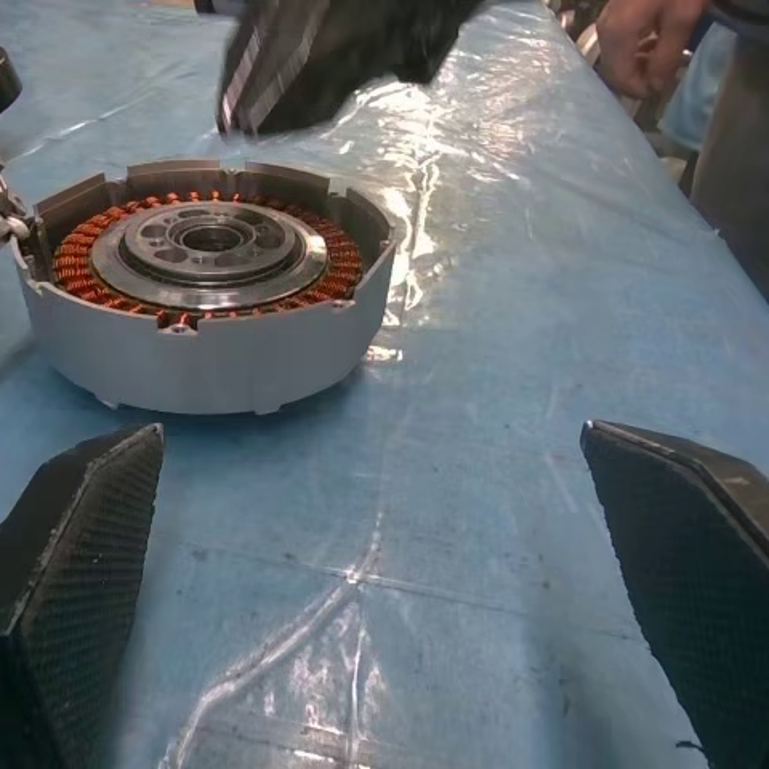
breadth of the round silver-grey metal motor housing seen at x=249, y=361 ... 0.079 meters
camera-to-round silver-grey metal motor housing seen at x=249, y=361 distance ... 0.127 meters
